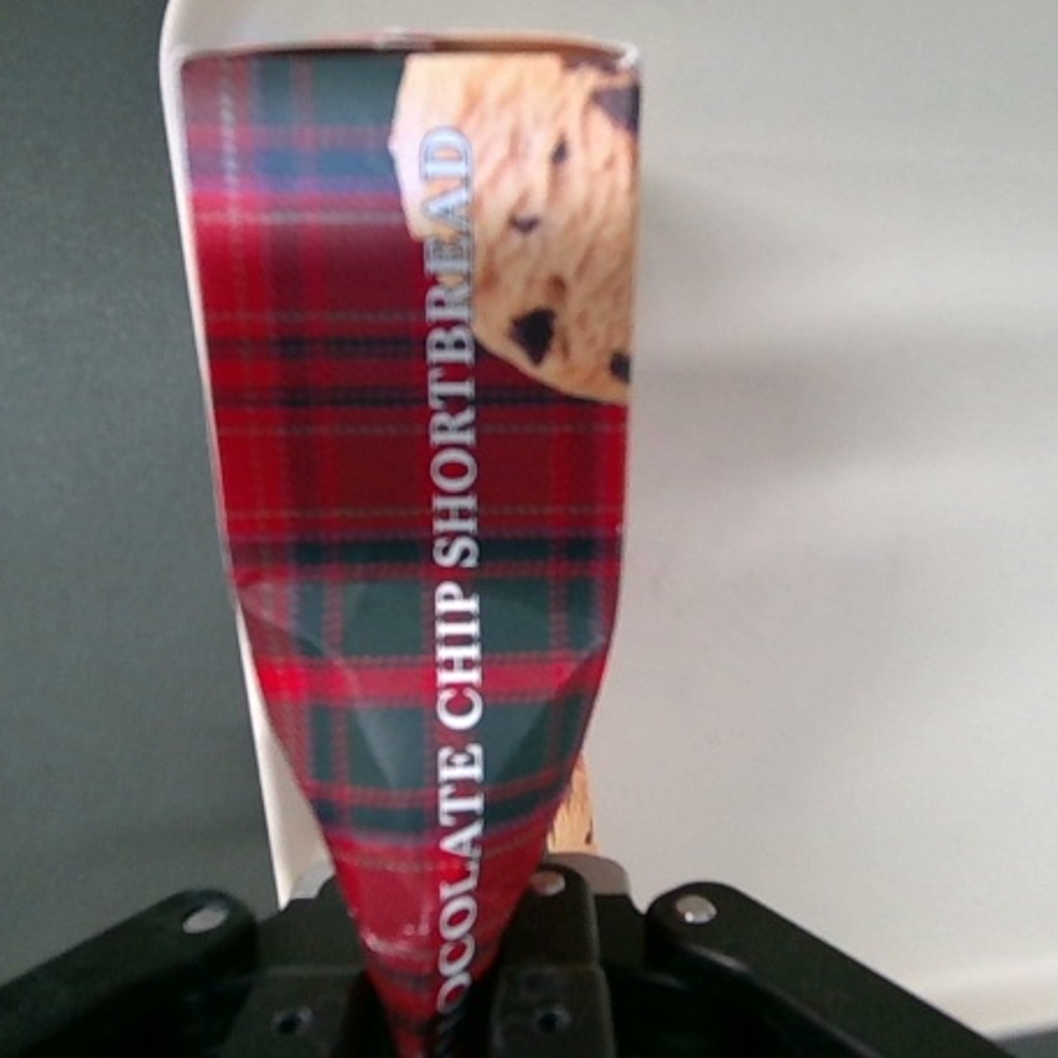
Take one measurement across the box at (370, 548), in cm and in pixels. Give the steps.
Real size ≈ 3.4 cm
Opposite edges: (228, 548), (621, 548)
Size in the image = 621 − 228 = 393 px
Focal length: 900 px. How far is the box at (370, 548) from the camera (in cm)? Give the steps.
Depth = focal length × real size / size in the image = 900 × 3.4 / 393 = 7.8 cm
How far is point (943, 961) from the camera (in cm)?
25.2
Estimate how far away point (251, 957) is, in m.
0.105
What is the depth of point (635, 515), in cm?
21.3
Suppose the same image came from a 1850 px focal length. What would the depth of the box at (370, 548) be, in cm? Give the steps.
Depth = focal length × real size / size in the image = 1850 × 3.4 / 393 = 16.0 cm
